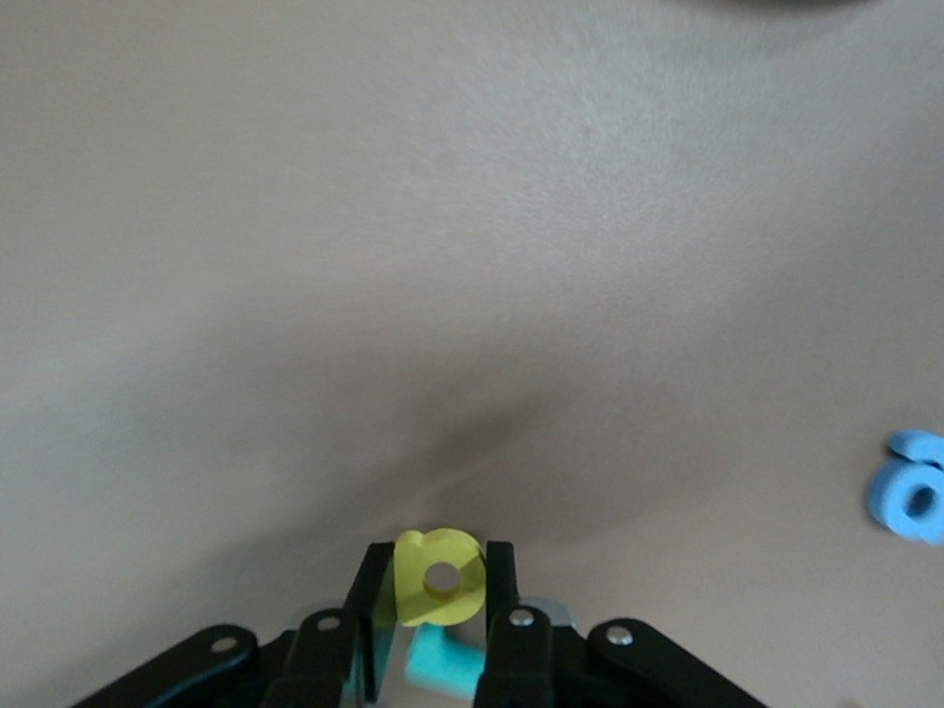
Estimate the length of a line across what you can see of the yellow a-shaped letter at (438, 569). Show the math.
Physical span: about 2.6 cm
Edge pixels: (438, 528), (438, 626)
Apparent span = 626 - 528 = 98 px
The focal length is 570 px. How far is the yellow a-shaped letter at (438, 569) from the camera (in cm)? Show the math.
Distance = focal length * physical span / apparent span = 570 * 2.6 / 98 = 15.1 cm
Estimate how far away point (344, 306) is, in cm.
16.6
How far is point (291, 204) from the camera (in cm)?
16.0
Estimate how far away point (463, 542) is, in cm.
15.8
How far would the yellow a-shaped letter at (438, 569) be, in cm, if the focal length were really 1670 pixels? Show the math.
Distance = focal length * physical span / apparent span = 1670 * 2.6 / 98 = 44.3 cm
